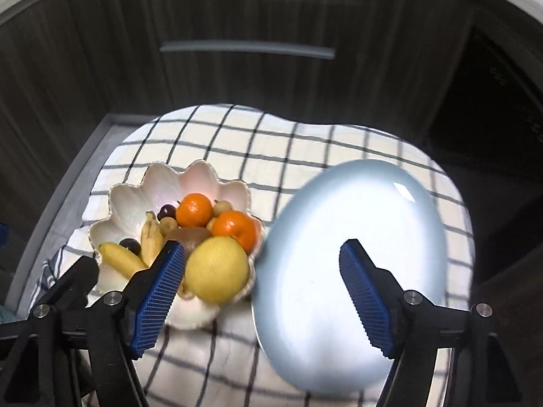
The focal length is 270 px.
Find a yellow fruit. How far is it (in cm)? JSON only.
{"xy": [217, 271], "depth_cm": 21.4}
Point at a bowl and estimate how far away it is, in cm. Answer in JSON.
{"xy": [161, 186], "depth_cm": 32.7}
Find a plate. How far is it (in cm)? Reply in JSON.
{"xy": [312, 336], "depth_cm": 24.5}
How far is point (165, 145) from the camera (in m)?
0.427
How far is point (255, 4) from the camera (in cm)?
67.3
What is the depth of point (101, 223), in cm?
26.7
